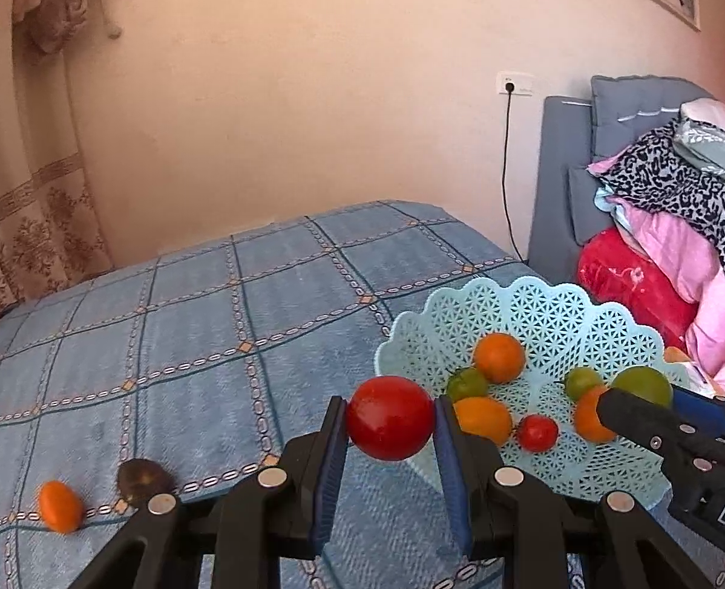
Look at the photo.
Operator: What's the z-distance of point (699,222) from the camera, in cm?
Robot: 79.0 centimeters
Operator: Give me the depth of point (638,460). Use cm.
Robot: 16.8 centimeters
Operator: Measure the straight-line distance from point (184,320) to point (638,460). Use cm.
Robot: 42.8 centimeters
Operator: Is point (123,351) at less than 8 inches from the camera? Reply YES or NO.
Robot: NO
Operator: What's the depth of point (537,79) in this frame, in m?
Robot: 1.212 meters
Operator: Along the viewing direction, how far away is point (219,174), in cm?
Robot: 106.9 centimeters
